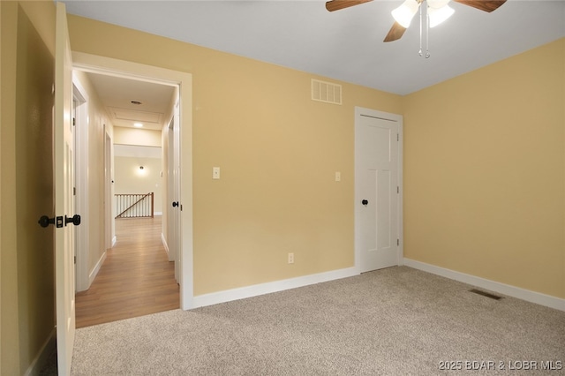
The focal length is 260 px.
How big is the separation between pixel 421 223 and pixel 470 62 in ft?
6.72

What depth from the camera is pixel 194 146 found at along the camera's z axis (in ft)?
8.14

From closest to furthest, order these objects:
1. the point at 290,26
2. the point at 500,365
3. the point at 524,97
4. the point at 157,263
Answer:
the point at 500,365
the point at 290,26
the point at 524,97
the point at 157,263

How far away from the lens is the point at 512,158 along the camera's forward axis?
2721 mm

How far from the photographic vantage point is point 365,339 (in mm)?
1940

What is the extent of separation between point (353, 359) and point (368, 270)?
1972 millimetres

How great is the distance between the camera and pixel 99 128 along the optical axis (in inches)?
150

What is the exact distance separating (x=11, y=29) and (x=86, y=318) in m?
2.23

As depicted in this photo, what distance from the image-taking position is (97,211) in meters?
3.64

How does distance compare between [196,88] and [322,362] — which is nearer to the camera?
[322,362]

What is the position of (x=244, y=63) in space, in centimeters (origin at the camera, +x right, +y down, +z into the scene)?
(-40, -131, 273)

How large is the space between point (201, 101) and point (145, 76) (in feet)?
1.67

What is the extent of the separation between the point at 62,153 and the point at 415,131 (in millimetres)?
3920

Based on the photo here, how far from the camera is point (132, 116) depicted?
4.98 metres

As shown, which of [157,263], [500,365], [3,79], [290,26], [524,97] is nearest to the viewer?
[3,79]

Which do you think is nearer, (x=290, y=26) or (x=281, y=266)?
(x=290, y=26)

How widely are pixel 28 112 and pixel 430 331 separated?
10.3 ft

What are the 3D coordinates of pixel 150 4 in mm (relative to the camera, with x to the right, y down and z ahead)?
(-983, -1364, 1932)

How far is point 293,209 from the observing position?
3006mm

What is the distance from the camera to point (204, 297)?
2.51 meters

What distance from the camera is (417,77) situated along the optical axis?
321 centimetres

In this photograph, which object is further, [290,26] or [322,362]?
[290,26]

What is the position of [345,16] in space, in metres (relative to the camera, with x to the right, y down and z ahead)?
(0.50, -1.35, 2.04)
